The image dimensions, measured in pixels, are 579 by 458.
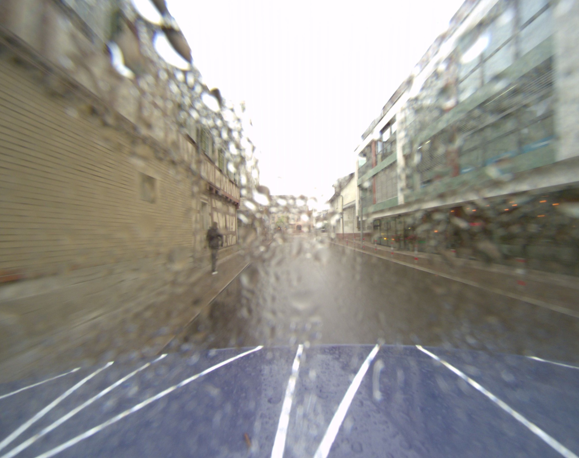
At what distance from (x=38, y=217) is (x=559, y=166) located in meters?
10.6

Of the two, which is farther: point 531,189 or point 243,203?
point 243,203

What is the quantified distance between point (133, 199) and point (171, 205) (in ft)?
5.47

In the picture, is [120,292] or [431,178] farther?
[431,178]

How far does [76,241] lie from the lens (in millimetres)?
3785

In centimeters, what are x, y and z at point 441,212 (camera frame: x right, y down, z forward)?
(901, -99, 1292)

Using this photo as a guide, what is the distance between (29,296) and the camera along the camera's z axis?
3.11m

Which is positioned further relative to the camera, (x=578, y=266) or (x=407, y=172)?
(x=407, y=172)

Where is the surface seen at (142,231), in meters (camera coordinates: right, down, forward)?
(-3.33, 0.06, 5.44)

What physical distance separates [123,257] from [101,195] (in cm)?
126

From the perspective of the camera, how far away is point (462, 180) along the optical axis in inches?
334

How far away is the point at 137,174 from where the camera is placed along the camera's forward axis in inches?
209

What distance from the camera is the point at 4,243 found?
285cm

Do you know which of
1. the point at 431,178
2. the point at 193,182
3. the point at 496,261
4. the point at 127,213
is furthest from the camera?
the point at 431,178

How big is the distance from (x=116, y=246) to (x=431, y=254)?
14195 mm

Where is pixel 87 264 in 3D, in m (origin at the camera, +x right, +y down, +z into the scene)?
(-3.31, 0.58, 3.97)

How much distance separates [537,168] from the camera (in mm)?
5861

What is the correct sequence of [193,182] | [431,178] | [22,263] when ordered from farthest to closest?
[431,178], [193,182], [22,263]

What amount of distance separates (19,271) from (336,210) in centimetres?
3038

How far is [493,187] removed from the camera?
747 centimetres

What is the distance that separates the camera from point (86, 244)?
12.9ft

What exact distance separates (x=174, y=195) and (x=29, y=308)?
434 centimetres

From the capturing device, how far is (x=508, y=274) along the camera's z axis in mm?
7268
